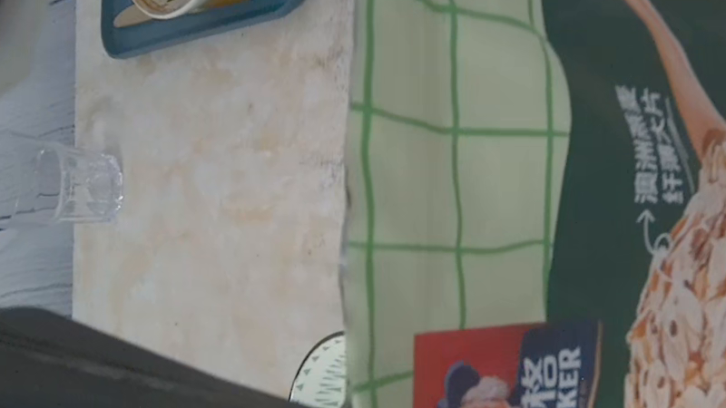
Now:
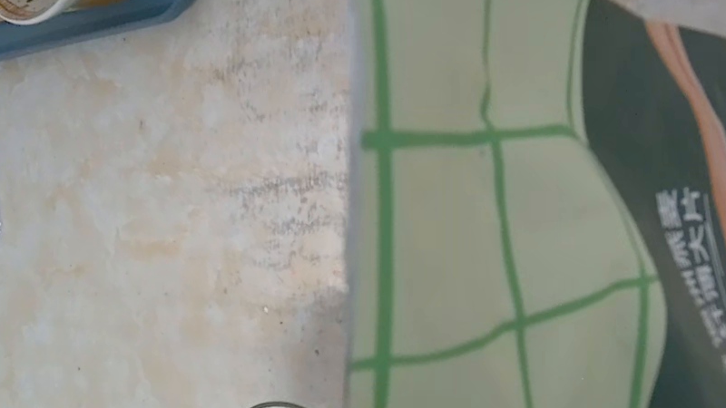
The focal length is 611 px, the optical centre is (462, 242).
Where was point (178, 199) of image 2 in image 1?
[276, 171]
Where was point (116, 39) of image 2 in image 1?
[236, 34]
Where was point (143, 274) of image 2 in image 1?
[240, 239]
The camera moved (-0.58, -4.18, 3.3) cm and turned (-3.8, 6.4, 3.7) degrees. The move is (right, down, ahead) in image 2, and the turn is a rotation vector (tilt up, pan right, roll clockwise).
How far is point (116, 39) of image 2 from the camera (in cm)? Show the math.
Same point in image 1: (236, 34)
Lens distortion: small, but non-square pixels can throw off triangulation
Depth by eye ~ 42.4 cm
